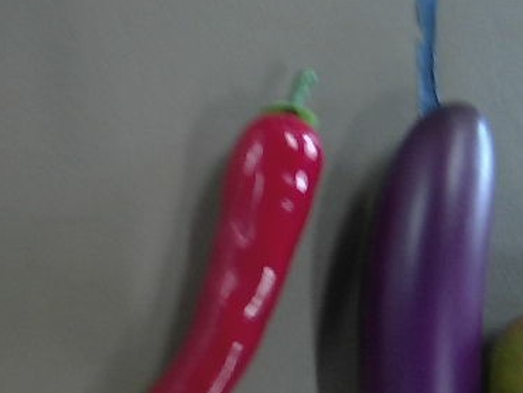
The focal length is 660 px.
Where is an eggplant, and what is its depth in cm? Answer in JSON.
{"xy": [427, 249], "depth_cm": 22.4}
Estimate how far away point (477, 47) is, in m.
0.264
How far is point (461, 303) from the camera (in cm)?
22.4
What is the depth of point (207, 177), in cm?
24.6
